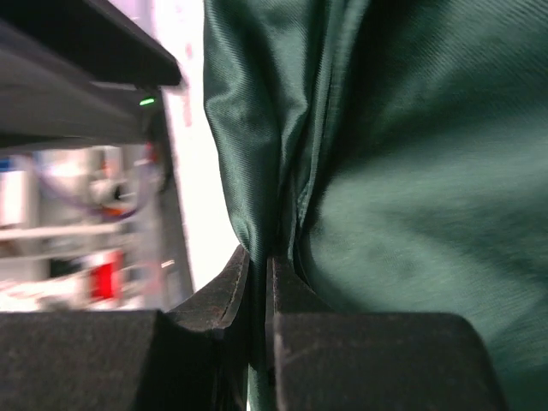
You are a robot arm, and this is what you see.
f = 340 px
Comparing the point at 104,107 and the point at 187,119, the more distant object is the point at 187,119.
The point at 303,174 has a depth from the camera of 12.8 centimetres.
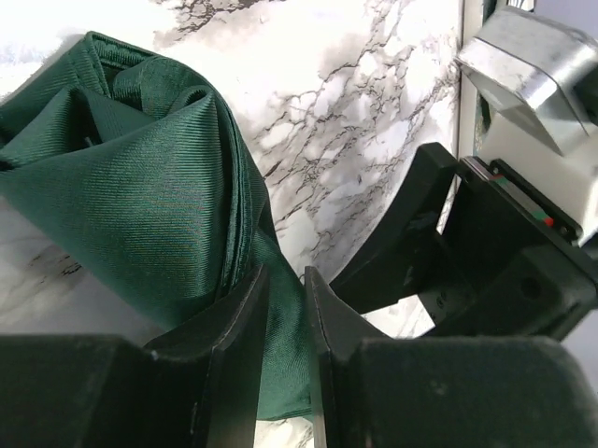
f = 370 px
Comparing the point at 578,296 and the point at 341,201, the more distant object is the point at 341,201.
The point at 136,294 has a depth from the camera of 11.4 centimetres.
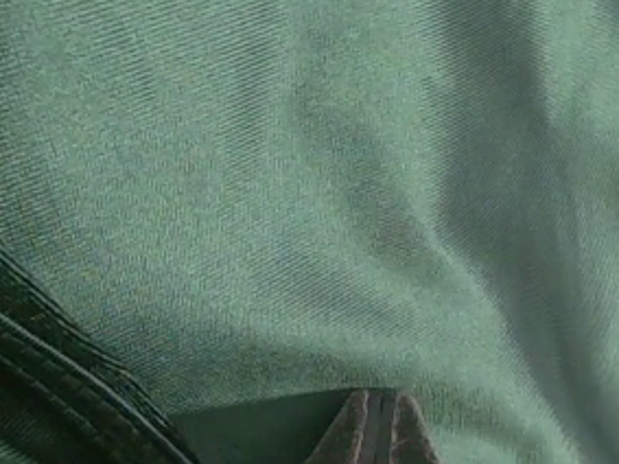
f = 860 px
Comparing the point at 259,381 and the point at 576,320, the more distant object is the point at 576,320.
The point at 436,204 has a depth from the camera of 15.1 centimetres.
